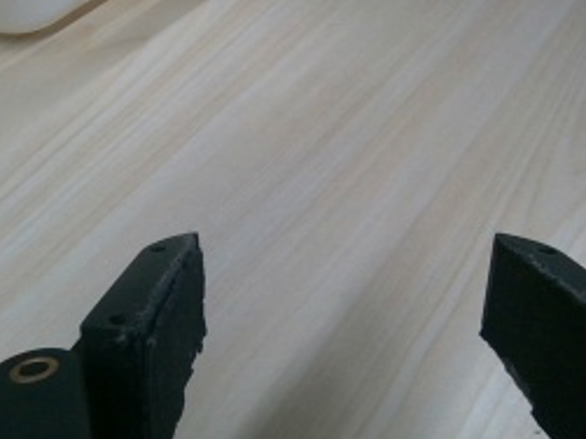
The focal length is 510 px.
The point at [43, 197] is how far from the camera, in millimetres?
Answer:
172
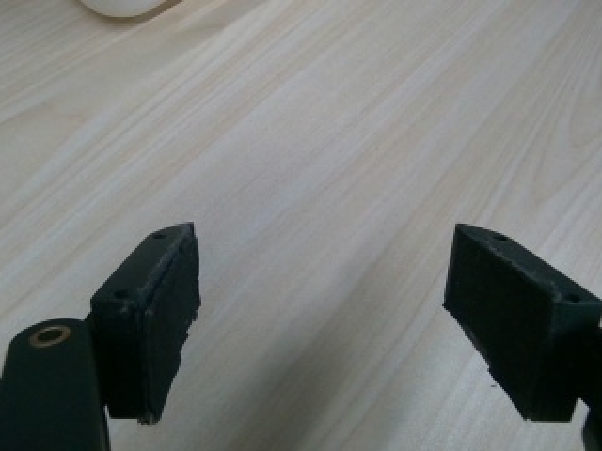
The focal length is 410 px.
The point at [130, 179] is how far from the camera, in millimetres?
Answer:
161
